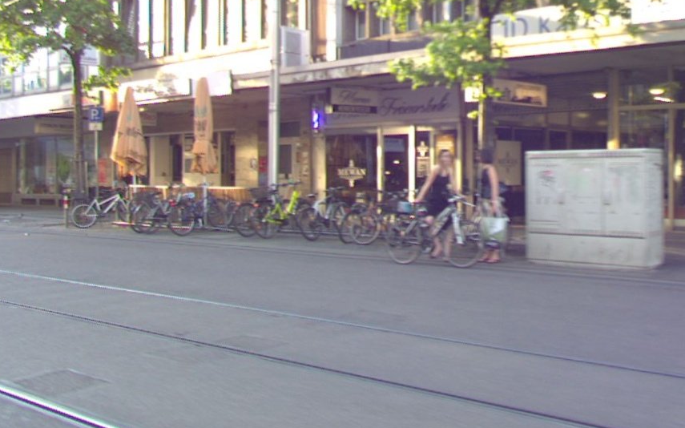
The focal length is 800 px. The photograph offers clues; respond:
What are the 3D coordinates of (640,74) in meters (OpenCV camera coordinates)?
(6.23, -2.82, 15.90)

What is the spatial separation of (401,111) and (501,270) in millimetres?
9578

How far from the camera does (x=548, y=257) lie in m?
11.5

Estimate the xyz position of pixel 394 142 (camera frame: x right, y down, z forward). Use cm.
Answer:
(163, -212, 2446)

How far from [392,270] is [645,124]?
16.5 metres

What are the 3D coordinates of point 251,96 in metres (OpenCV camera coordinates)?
(-2.35, -3.09, 22.11)

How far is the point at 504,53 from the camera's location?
13230 millimetres

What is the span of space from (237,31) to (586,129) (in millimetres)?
11380

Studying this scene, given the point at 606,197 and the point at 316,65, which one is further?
the point at 316,65

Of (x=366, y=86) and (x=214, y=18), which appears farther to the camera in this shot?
(x=214, y=18)

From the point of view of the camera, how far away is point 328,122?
22172mm

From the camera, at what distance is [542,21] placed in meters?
15.3

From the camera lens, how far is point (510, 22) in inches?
623

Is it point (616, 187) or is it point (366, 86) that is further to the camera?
point (366, 86)

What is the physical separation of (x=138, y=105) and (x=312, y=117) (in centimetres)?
510

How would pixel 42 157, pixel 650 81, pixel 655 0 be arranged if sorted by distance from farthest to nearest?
pixel 42 157
pixel 650 81
pixel 655 0

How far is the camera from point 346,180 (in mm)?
21776

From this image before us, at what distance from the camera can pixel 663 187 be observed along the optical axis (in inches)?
420

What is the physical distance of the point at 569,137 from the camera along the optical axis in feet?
80.9

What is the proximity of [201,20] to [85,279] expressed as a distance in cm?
1537

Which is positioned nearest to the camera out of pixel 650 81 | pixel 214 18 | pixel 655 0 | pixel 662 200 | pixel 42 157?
pixel 662 200

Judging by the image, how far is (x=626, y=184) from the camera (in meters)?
10.6

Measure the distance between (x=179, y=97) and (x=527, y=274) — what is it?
45.7 feet
